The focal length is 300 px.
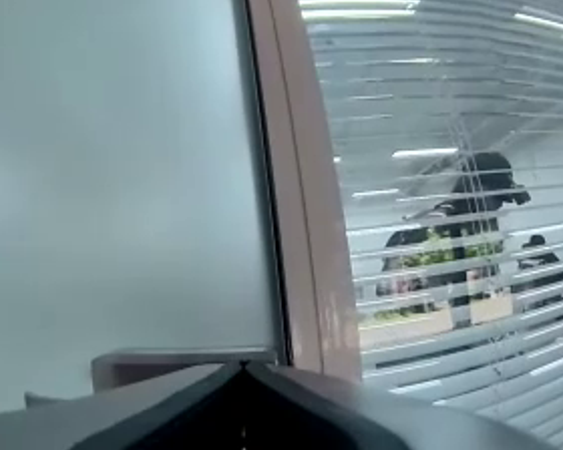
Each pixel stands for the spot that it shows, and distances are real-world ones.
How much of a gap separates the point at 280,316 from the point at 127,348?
14.8cm

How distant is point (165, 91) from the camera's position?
294 mm

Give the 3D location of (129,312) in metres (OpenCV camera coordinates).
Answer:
(-0.141, 0.084, 0.260)

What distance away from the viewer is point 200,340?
0.847 ft

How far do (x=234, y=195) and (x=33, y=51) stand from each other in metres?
0.37

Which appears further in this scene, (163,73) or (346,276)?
(163,73)

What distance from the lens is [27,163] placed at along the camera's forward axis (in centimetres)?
27.8

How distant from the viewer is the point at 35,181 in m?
0.28

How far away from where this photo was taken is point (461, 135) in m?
0.30

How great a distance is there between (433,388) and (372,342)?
0.08 metres

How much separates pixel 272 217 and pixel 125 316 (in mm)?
167

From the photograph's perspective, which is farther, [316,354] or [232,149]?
[232,149]

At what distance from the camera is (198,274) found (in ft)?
0.88

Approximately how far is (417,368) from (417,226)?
0.13 meters

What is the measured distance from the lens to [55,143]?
0.28 meters

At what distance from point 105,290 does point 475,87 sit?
461mm

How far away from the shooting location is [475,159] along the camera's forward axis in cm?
29.6

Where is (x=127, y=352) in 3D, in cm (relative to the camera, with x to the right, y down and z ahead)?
(-14.2, 12.2, 25.2)

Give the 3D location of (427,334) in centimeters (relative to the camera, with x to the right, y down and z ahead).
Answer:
(13.6, 10.1, 26.5)

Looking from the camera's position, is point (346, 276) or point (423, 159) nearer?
point (346, 276)

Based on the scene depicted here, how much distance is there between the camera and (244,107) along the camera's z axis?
0.960ft
